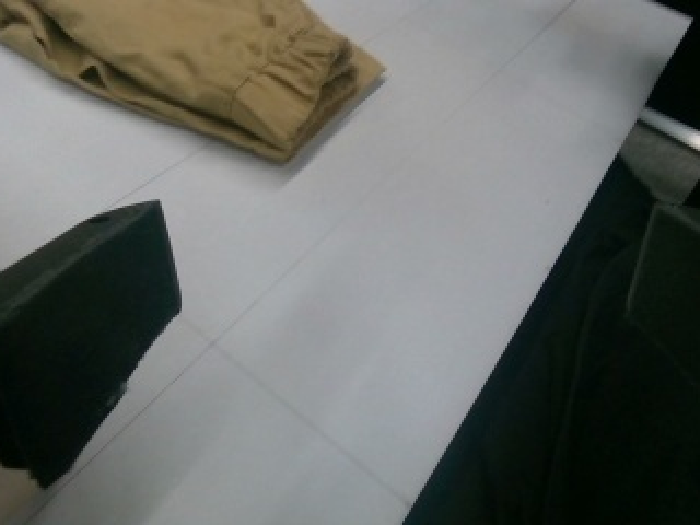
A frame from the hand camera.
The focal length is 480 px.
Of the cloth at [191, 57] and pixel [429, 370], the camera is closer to pixel [429, 370].
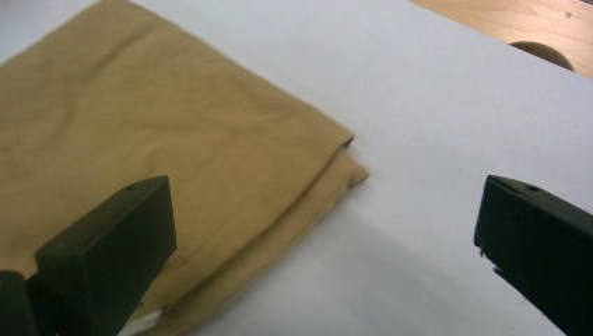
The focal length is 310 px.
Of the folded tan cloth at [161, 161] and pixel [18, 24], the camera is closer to the folded tan cloth at [161, 161].
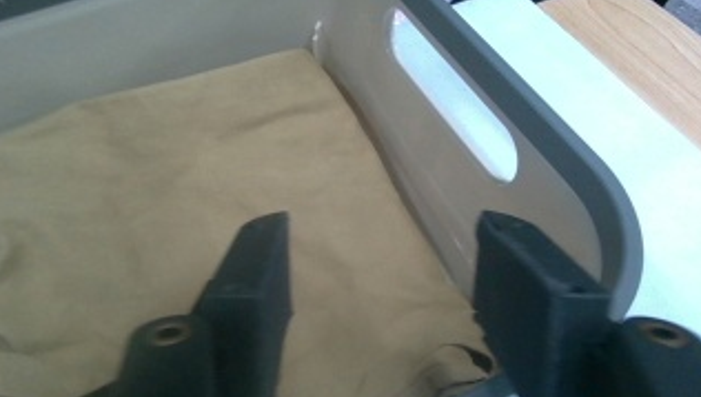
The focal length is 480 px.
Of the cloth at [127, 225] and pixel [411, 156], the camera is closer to the cloth at [127, 225].
